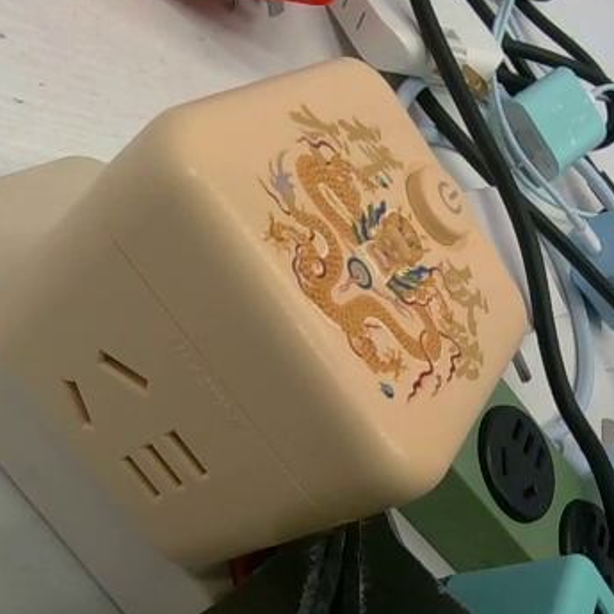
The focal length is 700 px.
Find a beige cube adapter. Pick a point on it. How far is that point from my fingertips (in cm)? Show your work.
Where the fingertips would meet: at (353, 496), depth ≈ 14.8 cm
Beige cube adapter: at (225, 340), depth ≈ 8.3 cm
Forward = object depth - fingertip depth = 8.3 - 14.8 = -6.5 cm
Right of the fingertips ≈ -1.2 cm
Down from the fingertips ≈ -2.9 cm
Straight-line distance = √(forward² + right² + down²) = √((-6.5)² + (-1.2)² + (-2.9)²) = 7.2 cm
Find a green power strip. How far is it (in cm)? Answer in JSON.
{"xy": [461, 518], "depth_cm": 20.8}
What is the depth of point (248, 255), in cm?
7.8
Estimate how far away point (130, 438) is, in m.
0.099
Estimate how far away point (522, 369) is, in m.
0.244
